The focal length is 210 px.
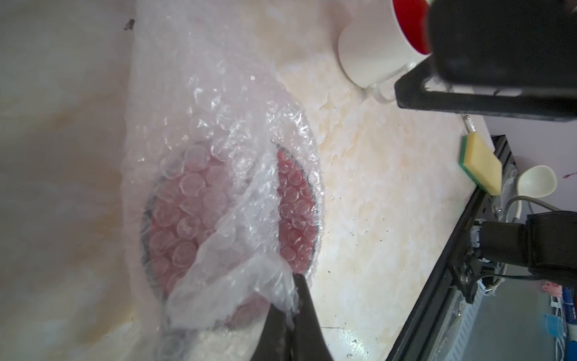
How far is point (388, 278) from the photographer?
0.278 meters

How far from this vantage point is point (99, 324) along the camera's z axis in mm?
138

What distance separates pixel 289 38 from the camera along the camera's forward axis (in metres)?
0.236

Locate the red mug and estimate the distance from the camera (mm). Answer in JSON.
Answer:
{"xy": [374, 45], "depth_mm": 221}

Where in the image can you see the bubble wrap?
(233, 122)

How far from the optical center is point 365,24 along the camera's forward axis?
8.83 inches

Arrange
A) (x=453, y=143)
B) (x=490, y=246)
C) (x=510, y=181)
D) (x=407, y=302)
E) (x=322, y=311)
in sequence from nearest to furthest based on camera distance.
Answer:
(x=322, y=311) → (x=407, y=302) → (x=490, y=246) → (x=453, y=143) → (x=510, y=181)

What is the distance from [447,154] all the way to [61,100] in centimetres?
51.0

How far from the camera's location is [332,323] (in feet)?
0.747

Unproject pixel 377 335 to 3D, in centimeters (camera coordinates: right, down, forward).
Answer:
(10.7, 17.4, 25.8)

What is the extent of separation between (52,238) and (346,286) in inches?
9.99

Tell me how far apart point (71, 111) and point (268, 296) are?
0.174 metres

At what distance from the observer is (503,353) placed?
0.407 metres

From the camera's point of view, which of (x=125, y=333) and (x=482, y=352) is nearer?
(x=125, y=333)

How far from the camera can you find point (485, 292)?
1.282 feet

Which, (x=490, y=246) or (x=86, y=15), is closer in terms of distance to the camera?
(x=86, y=15)

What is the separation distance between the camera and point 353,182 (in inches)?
10.35

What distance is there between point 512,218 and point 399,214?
1.248 feet

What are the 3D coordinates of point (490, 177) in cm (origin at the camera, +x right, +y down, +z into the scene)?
(40.3, -0.5, 42.1)
